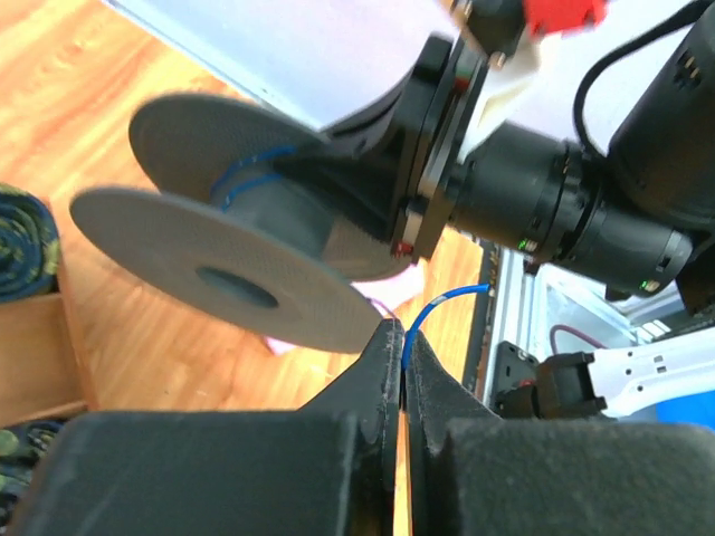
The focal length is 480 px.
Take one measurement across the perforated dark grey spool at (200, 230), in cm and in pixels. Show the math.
Physical size: about 13.3 cm
Edge pixels: (94, 188), (361, 295)
Size in the image = sqrt((361 - 94)^2 + (295 - 188)^2) = 288 px
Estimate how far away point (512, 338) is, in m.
0.68
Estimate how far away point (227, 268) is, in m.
0.27
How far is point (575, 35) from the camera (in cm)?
54.4
